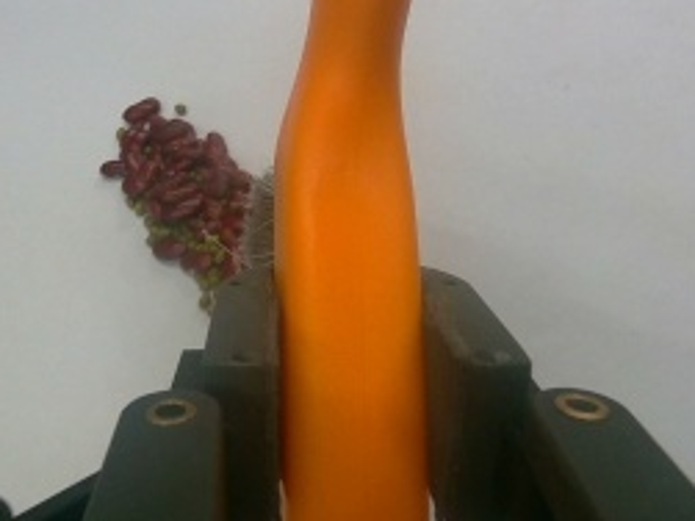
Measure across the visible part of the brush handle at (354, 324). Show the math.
Real span: about 2.0 cm
Edges: (283, 324), (419, 324)
Apparent span = 419 - 283 = 136 px
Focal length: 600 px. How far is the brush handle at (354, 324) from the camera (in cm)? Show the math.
Depth = focal length * real span / apparent span = 600 * 2.0 / 136 = 8.8 cm
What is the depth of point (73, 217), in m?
0.247
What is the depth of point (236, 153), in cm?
25.0
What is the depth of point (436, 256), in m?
0.218
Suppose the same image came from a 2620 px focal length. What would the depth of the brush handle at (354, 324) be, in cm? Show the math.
Depth = focal length * real span / apparent span = 2620 * 2.0 / 136 = 38.5 cm
